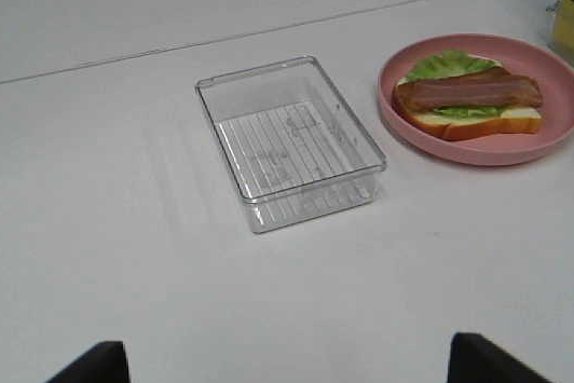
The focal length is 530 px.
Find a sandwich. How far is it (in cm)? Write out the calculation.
Location: (458, 96)
Edges: (393, 95), (541, 95)
Span in pixels = 541 - 393 = 148 px
Physical span ≈ 15.0 cm
Distance = focal length × physical span / span in pixels = 530 × 15.0 / 148 = 53.7 cm
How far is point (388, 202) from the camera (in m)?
0.498
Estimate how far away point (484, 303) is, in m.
0.419
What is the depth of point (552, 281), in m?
0.432
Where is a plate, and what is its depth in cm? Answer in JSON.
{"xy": [563, 109], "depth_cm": 55.5}
